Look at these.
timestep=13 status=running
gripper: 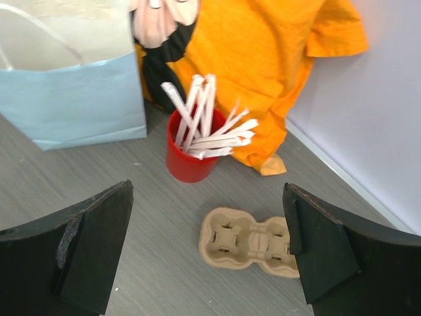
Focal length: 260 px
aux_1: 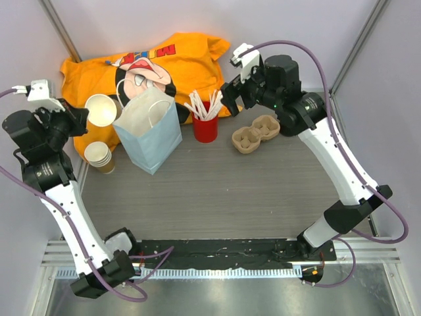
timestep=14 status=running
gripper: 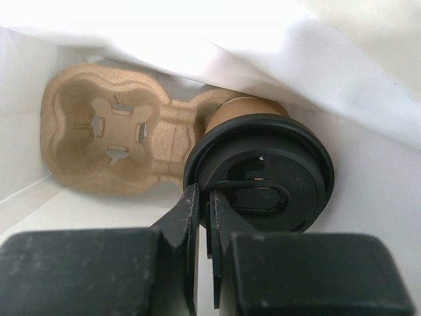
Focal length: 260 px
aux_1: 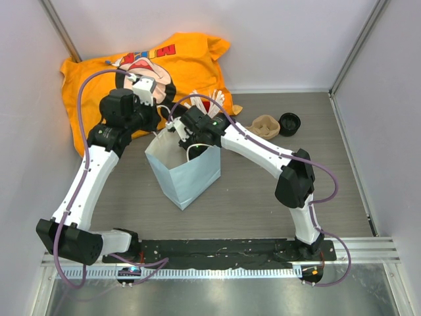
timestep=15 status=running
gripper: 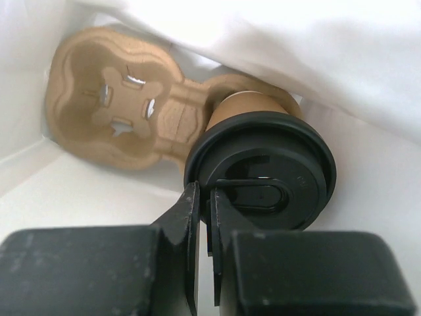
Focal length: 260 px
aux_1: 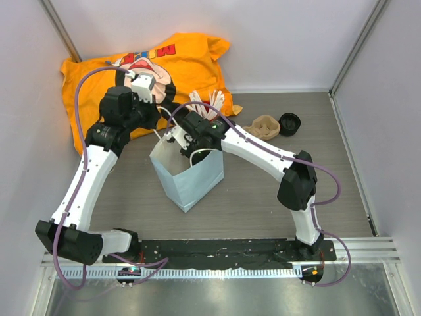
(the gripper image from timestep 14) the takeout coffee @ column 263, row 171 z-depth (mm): 137
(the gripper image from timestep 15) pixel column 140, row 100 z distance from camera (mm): 222
